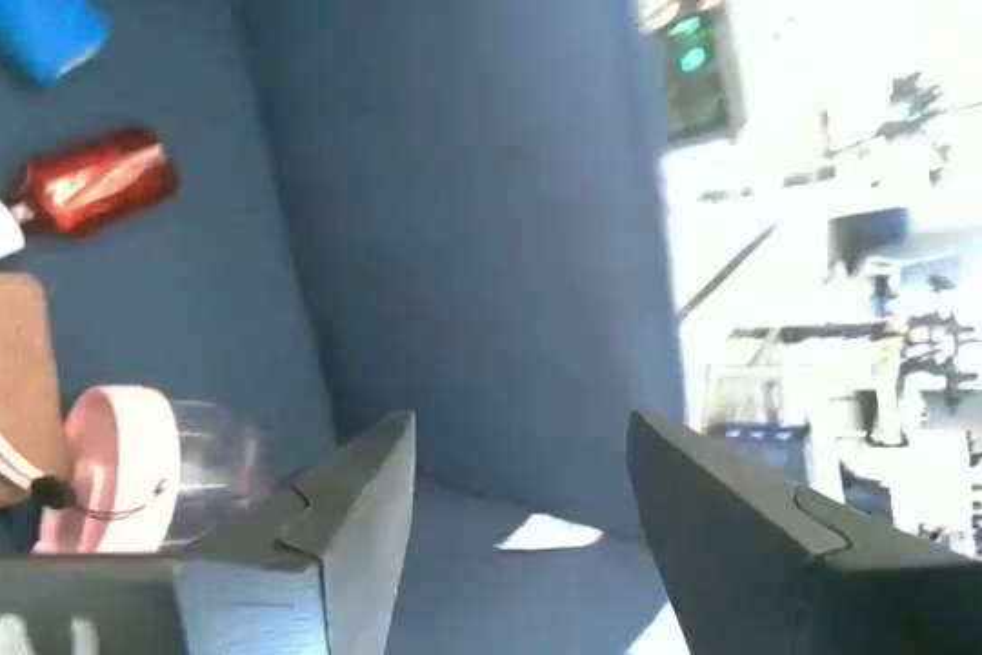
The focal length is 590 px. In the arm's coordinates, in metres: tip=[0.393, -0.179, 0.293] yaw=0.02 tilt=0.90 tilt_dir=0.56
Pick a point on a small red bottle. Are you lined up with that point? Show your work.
Small red bottle: at (93, 182)
Where the gripper would land, going straight down: (69, 384)
Offset right in the picture ≈ 0.000 m
Offset up in the picture ≈ 0.106 m
Picture right, in the arm's axes = (cos(yaw), sin(yaw)) = (cos(0.02), sin(0.02)) = (1.000, 0.020)
Picture up, in the arm's axes = (-sin(yaw), cos(yaw)) = (-0.020, 1.000)
Move = offset right · picture right + offset up · picture up = 0.000 · (1.000, 0.020) + 0.106 · (-0.020, 1.000) = (-0.002, 0.106) m
Goal = tip + move = (0.393, -0.179) + (-0.002, 0.106) = (0.391, -0.073) m
Length of the move = √((-0.002)² + 0.106²) = 0.106 m
Lined up (within 0.02 m)? 0.106 ≥ 0.02, so no
